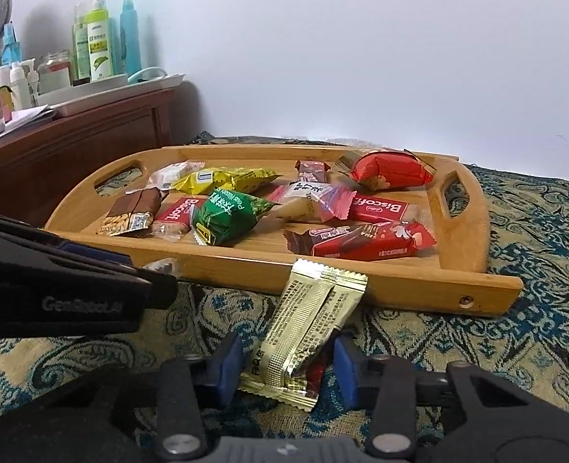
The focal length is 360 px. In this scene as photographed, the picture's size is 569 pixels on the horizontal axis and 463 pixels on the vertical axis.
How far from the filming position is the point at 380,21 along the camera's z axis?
0.493 m

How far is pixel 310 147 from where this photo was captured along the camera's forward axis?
0.414m

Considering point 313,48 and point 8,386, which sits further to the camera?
point 313,48

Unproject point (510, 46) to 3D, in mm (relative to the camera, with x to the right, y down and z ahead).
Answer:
(348, -293, 425)

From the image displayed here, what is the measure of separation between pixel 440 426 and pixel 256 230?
0.611 ft

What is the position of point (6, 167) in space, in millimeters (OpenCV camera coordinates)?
(-334, -83, 335)

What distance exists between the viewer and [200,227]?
0.241m

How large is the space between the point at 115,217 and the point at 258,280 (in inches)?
6.02

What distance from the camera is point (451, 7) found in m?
0.437

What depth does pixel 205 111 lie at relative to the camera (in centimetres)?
68.4

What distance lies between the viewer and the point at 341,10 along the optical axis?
0.507m

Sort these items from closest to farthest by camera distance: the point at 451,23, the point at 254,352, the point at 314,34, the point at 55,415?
the point at 55,415, the point at 254,352, the point at 451,23, the point at 314,34

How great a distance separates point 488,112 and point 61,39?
100.1cm

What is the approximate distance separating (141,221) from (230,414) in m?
0.183

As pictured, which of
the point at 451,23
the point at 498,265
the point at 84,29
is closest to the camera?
the point at 498,265

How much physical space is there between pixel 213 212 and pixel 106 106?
0.366m

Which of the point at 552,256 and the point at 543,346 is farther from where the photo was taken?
the point at 552,256

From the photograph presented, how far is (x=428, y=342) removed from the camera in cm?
16.8

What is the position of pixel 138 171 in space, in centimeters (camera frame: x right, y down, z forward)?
(-17.7, -7.4, 41.0)

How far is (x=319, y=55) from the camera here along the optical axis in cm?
55.5

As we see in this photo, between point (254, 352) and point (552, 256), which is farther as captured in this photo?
point (552, 256)

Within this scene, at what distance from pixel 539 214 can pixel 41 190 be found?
590mm

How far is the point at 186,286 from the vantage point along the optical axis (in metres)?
0.217
